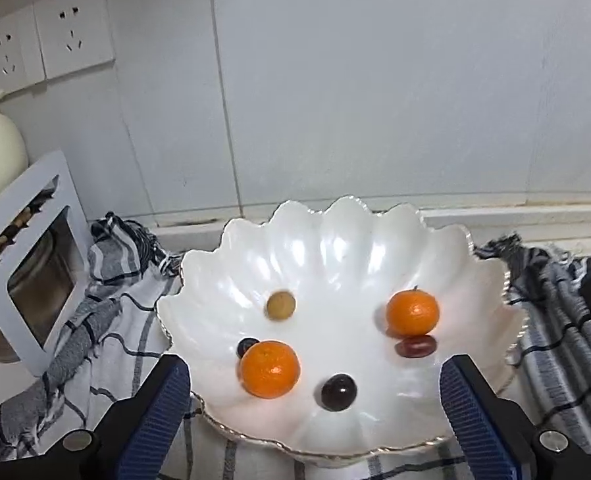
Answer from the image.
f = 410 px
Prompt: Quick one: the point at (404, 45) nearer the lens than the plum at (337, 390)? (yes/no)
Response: No

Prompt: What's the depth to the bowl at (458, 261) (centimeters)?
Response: 35.9 cm

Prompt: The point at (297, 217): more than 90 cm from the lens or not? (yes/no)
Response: No

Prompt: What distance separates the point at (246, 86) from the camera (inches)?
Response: 14.9 in

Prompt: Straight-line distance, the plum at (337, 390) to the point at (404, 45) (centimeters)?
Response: 31.5 cm

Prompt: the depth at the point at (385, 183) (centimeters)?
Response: 43.6 cm

